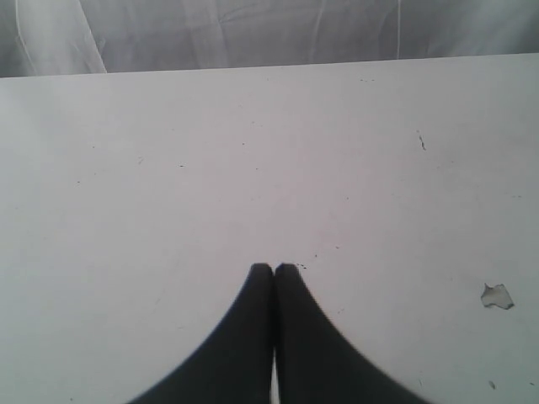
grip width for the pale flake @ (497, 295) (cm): 2.0
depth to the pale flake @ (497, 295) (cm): 29.8
